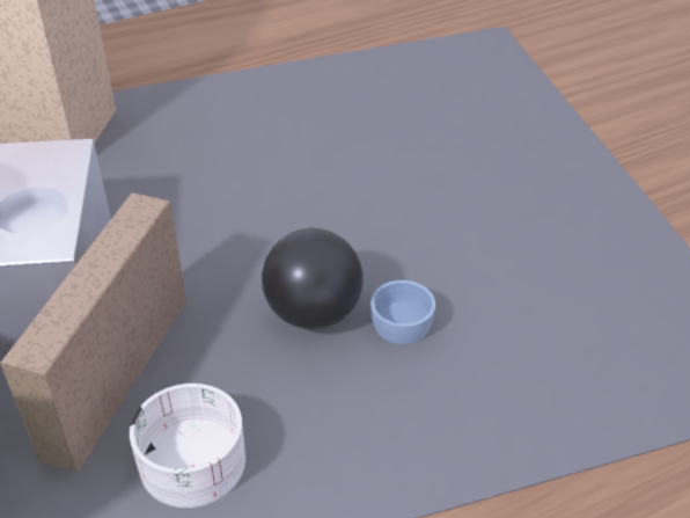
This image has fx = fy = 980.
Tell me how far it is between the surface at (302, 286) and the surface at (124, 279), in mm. 92
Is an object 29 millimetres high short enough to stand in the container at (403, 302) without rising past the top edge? no
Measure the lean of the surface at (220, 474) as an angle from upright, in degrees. 1
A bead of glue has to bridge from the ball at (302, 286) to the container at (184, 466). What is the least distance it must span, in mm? 64
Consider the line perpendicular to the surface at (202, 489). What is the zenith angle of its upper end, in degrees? 89
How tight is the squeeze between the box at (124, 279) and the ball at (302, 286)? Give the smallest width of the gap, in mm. 47
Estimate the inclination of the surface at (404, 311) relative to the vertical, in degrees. 90
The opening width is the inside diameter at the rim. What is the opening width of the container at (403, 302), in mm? 33
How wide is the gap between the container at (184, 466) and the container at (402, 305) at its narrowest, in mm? 100
